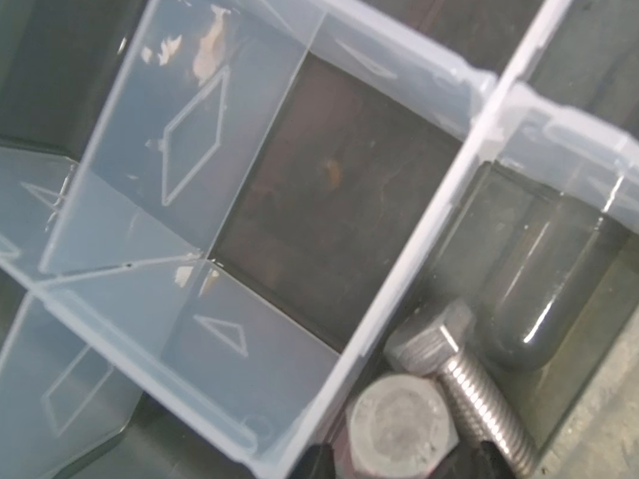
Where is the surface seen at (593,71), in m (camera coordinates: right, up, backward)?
(0.077, 0.045, -0.100)

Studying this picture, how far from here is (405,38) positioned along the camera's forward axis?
0.064 m

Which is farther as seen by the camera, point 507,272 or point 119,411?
point 119,411

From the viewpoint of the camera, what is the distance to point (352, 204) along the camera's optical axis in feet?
0.420

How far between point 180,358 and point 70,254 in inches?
1.20

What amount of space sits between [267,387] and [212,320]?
0.025m

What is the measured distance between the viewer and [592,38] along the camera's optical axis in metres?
0.099

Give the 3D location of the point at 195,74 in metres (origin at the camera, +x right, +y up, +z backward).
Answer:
(-0.026, 0.034, -0.096)

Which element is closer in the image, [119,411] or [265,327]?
[265,327]

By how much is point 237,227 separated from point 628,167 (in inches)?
4.52

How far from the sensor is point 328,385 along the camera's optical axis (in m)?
0.076

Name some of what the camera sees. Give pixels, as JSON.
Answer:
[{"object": "silver hex bolt", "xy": [400, 431]}]

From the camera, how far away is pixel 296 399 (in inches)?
3.73

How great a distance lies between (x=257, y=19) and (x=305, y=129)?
0.036 m

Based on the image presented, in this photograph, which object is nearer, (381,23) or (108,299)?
(381,23)

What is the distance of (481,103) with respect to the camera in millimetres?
64

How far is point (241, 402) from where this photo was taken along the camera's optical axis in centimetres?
8.6

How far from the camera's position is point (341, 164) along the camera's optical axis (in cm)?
12.9
